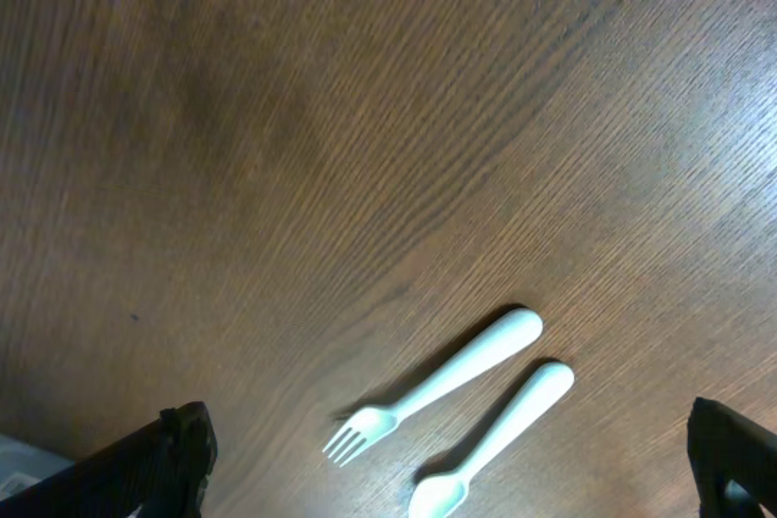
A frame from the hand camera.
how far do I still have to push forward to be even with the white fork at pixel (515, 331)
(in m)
0.135m from the fingertips.

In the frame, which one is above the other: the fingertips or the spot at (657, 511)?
In the frame, the fingertips are above the spot at (657, 511).

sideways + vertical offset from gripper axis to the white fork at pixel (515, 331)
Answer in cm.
It's 3.9cm to the right and 6.6cm down.

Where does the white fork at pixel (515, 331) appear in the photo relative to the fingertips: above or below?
In the photo, the white fork at pixel (515, 331) is above the fingertips.

